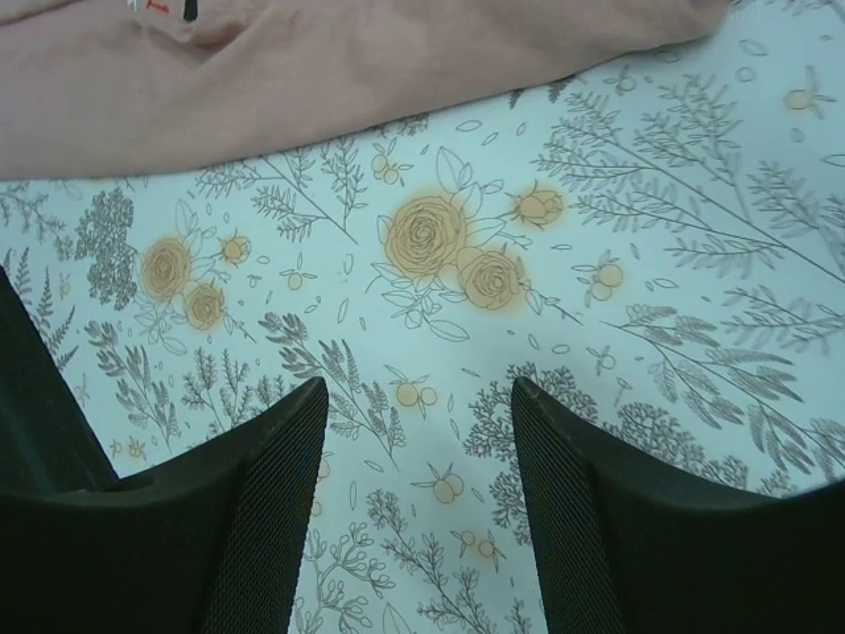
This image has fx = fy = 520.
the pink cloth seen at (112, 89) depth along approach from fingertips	26.5 cm.
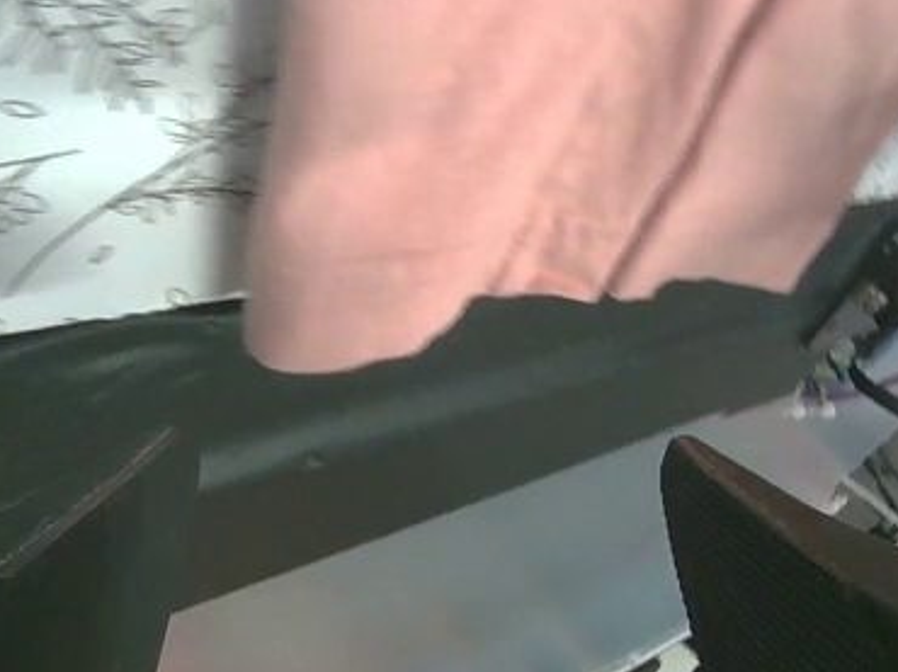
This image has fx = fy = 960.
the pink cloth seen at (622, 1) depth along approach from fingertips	9.3 cm.
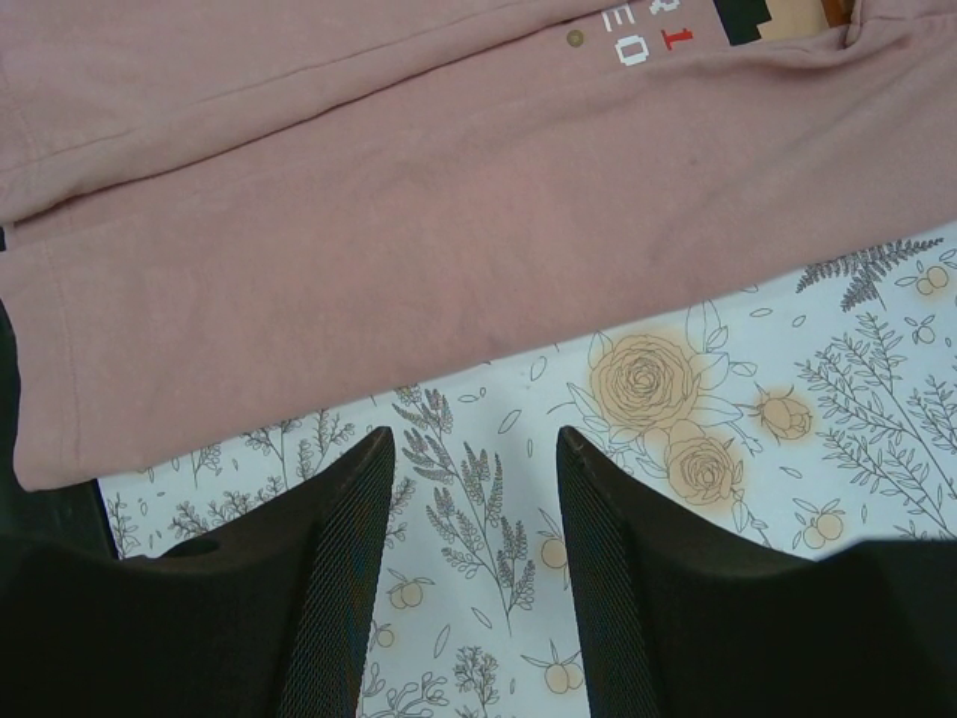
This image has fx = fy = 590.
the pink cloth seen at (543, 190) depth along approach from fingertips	13.5 cm.
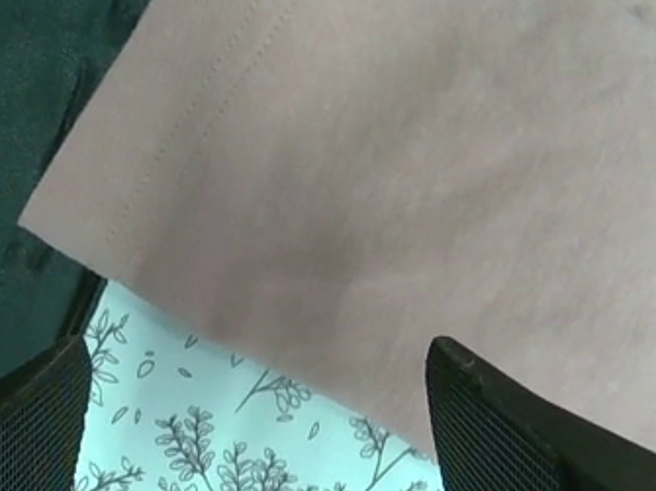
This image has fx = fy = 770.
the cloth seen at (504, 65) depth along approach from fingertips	6.2 cm.
